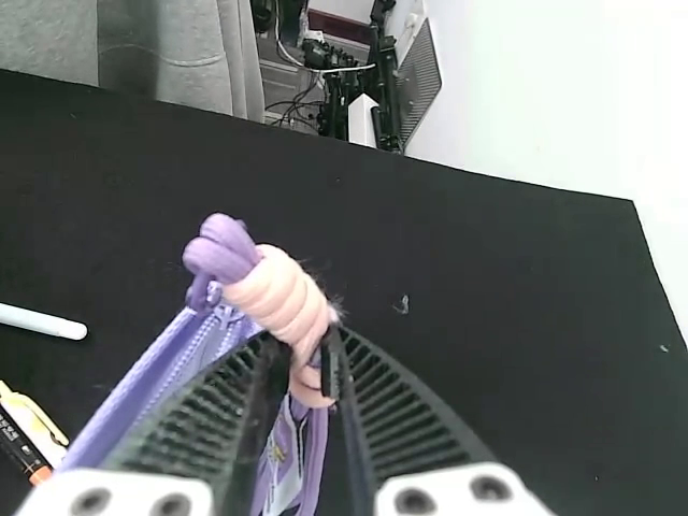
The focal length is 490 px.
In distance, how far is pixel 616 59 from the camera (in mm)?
665

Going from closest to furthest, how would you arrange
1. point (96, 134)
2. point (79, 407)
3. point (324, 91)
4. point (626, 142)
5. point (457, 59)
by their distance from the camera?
point (79, 407), point (96, 134), point (626, 142), point (457, 59), point (324, 91)

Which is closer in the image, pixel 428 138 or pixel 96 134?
pixel 96 134

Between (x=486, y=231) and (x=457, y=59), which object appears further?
(x=457, y=59)

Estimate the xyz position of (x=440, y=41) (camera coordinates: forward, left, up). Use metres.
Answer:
(1.222, -0.259, 0.528)

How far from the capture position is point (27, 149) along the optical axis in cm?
39.8

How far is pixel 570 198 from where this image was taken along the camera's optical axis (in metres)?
0.548

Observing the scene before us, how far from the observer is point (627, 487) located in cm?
38.6

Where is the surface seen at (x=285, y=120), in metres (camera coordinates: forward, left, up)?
(1.489, 0.157, 0.403)

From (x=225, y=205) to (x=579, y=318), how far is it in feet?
1.125

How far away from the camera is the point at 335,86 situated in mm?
1546

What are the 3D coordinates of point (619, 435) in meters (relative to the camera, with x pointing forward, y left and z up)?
(0.407, -0.236, -0.153)

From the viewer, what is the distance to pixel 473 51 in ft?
3.459

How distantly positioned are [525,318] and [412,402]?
37.4cm

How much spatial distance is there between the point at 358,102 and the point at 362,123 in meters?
0.097

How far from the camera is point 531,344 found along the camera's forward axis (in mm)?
431

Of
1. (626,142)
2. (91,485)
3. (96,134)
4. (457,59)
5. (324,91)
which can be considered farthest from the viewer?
(324,91)

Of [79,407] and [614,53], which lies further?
[614,53]

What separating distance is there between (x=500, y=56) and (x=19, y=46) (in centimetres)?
80.6

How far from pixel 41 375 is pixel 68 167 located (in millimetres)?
173

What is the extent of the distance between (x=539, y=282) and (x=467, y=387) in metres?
0.143

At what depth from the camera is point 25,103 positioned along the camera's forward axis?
1.379 ft

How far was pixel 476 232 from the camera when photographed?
48.1cm
